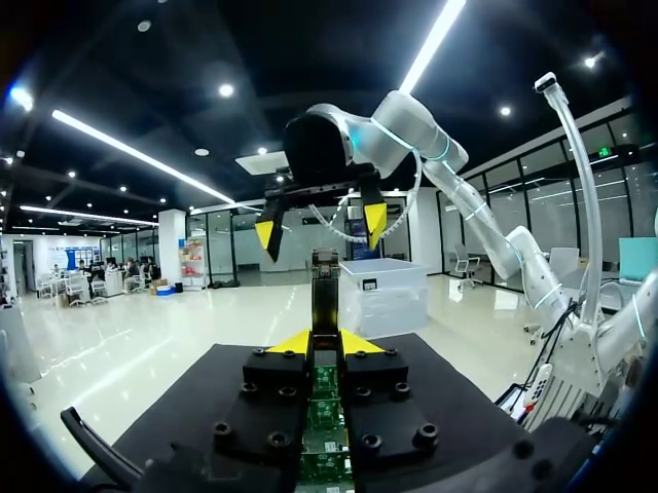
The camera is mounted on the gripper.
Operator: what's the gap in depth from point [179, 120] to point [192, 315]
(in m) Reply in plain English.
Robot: My estimate is 1.22 m.
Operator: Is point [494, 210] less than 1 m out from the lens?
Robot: No.
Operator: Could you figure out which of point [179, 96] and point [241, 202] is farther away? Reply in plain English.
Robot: The more distant is point [241, 202].
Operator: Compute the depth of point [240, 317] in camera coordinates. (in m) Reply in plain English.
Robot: It's 3.10 m away.
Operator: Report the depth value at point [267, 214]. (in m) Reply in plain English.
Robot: It's 0.23 m away.
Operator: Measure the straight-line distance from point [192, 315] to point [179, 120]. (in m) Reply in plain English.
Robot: About 3.05 m.
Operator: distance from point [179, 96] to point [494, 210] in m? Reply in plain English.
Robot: Around 5.46 m.
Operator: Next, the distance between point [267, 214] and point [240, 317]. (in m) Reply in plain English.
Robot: That's roughly 3.36 m.
